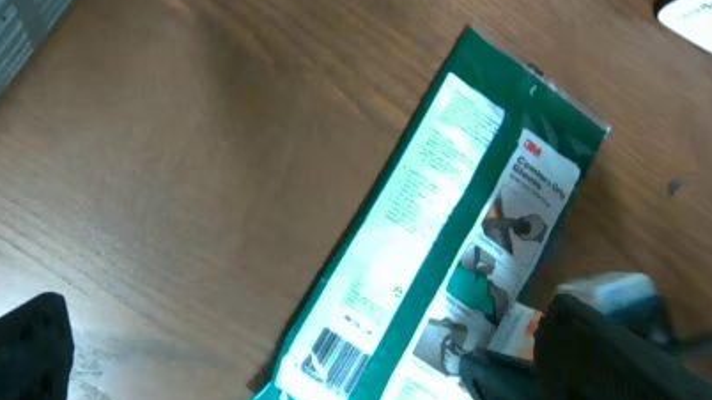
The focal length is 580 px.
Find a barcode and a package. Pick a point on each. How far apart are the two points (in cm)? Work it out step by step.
Barcode: at (335, 360), depth ≈ 36.0 cm
Package: at (411, 305), depth ≈ 37.7 cm
Gap across the image ≈ 5.8 cm
Depth gap = 37.7 - 36.0 = 1.7 cm
Total distance = √(gap across the image² + depth gap²) = √(5.8² + 1.7²) = 6.0 cm
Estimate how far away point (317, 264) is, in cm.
37.9
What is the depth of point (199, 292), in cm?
35.6
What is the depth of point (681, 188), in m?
0.471
